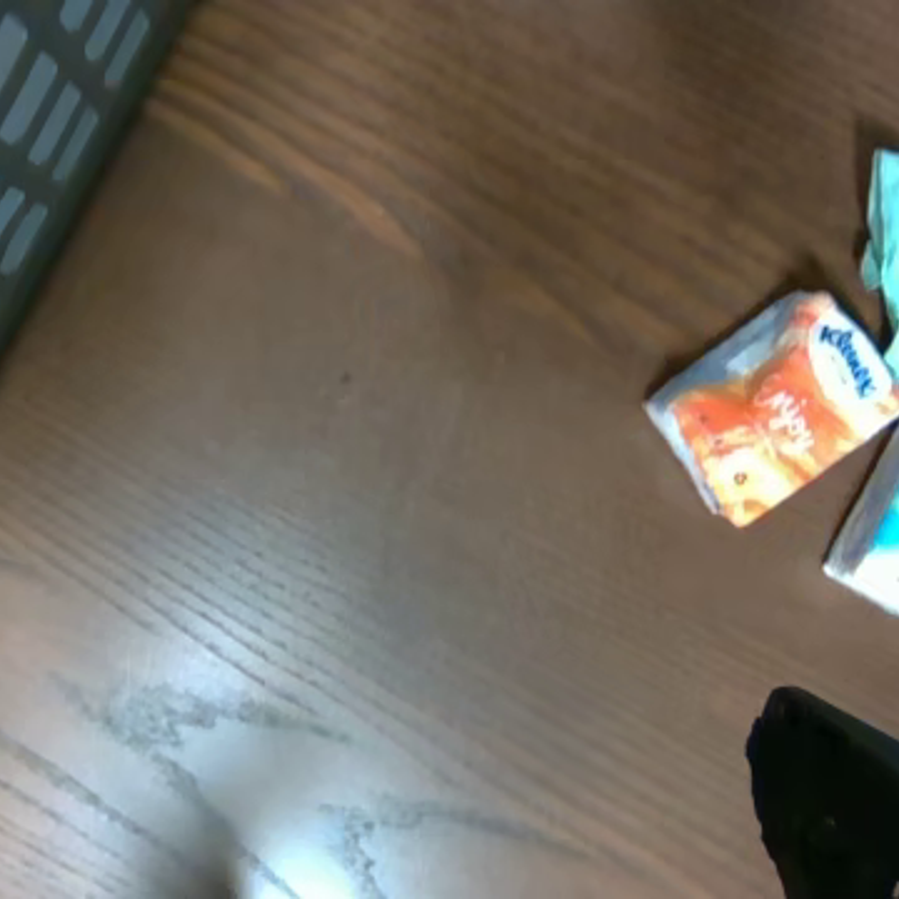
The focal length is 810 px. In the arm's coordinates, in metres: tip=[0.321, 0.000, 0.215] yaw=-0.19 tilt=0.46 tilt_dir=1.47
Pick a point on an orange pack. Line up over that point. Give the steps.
Orange pack: at (785, 398)
Spot straight below the gripper: (370, 535)
Offset right in the picture ~ 0.141 m
Offset up in the picture ~ 0.054 m
Picture right, in the arm's axes = (cos(yaw), sin(yaw)) = (cos(-0.19), sin(-0.19)) = (0.982, -0.189)
Picture up, in the arm's axes = (-sin(yaw), cos(yaw)) = (0.189, 0.982)
Move = offset right * picture right + offset up * picture up = 0.141 * (0.982, -0.189) + 0.054 * (0.189, 0.982) = (0.149, 0.026) m
New position = tip + move = (0.321, 0.000) + (0.149, 0.026) = (0.470, 0.026) m
Distance to move = sqrt(0.149**2 + 0.026**2) = 0.151 m
Lined up before moving (within 0.02 m)? 0.151 >= 0.02, so no
